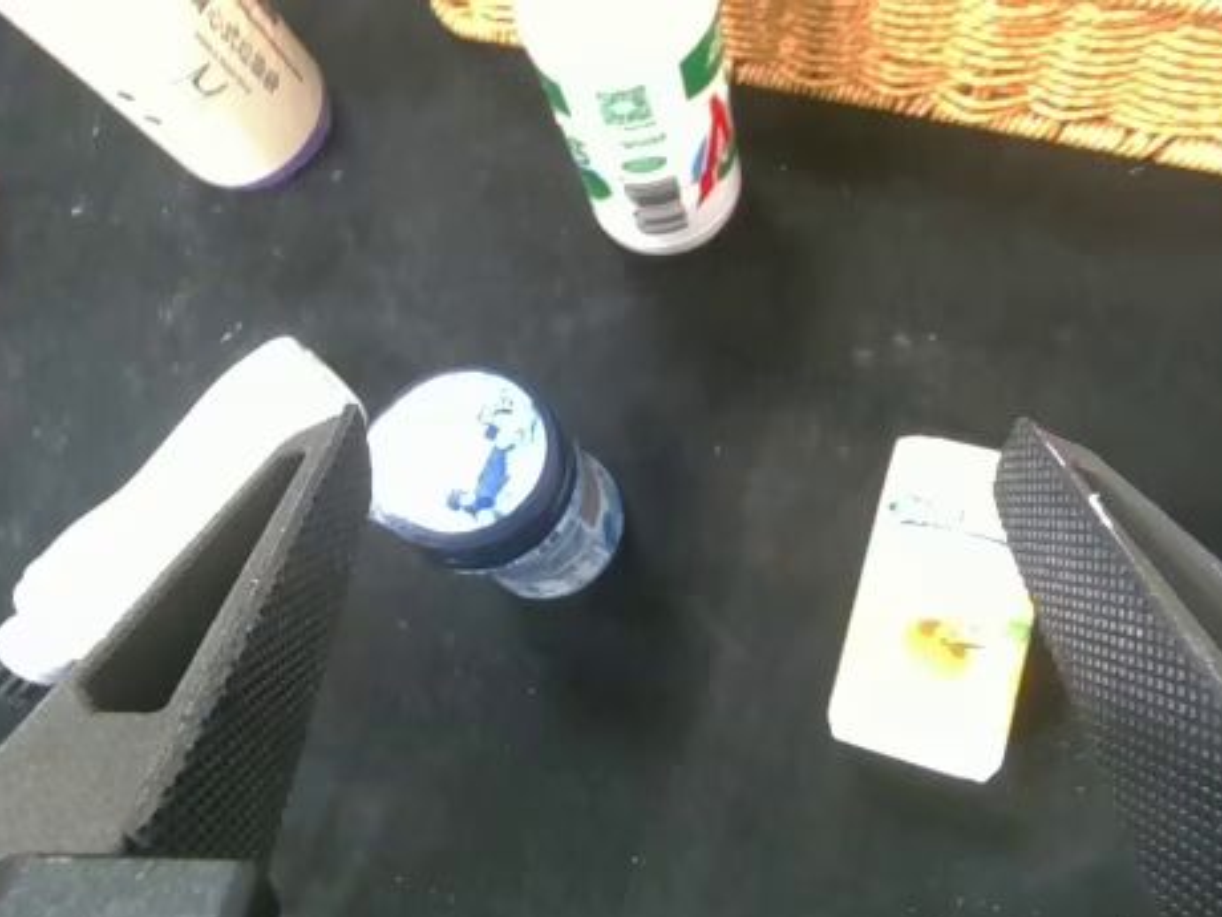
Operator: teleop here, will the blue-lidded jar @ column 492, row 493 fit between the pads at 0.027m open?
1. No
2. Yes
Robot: 1. No
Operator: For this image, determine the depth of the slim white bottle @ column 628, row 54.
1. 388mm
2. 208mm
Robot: 2. 208mm
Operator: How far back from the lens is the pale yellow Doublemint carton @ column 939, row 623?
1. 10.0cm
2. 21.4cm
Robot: 2. 21.4cm
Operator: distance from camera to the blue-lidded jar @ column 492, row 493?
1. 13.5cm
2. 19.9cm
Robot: 2. 19.9cm
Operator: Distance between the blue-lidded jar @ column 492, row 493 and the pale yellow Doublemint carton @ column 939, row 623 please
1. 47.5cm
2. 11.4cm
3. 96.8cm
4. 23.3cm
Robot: 2. 11.4cm
